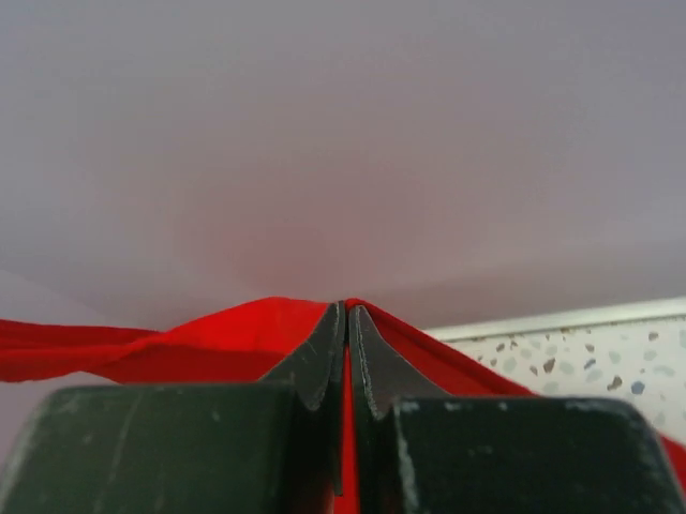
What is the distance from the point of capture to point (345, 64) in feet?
1.000

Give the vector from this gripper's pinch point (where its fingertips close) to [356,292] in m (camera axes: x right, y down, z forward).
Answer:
(0.008, 0.024, 0.458)

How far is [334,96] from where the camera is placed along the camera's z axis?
1.084 feet

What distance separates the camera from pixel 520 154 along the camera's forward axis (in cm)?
34.8

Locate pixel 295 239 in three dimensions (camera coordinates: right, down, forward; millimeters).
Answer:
(-68, -30, 514)

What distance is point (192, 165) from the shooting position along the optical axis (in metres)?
0.429

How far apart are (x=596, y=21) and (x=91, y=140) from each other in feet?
1.459

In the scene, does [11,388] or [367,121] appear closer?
[367,121]

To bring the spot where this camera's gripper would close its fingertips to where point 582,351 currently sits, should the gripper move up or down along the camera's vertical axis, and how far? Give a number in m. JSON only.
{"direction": "down", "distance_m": 0.091}

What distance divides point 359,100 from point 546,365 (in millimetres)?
408

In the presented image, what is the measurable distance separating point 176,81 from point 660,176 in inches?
16.00

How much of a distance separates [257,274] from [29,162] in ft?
0.975

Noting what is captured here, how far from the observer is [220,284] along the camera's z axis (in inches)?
26.01

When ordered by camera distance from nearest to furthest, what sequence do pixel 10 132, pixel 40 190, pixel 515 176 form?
pixel 515 176 < pixel 10 132 < pixel 40 190

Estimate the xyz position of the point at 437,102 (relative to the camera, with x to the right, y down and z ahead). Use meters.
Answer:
(0.065, -0.123, 0.319)

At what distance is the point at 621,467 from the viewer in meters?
0.030

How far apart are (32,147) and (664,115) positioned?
582mm

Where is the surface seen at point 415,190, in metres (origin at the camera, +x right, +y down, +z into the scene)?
(0.061, -0.071, 0.406)

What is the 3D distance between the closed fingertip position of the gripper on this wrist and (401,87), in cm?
22.5

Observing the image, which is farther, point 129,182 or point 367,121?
point 129,182

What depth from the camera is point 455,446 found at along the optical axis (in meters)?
0.031

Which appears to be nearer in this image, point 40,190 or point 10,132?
point 10,132

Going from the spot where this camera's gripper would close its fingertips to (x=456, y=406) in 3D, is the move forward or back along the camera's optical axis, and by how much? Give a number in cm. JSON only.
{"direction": "back", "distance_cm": 11.6}

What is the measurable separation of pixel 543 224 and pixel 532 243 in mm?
36

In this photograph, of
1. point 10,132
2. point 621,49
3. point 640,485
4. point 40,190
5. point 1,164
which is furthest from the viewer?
point 40,190

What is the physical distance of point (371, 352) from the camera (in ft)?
0.318

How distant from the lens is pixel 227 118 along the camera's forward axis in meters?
0.367
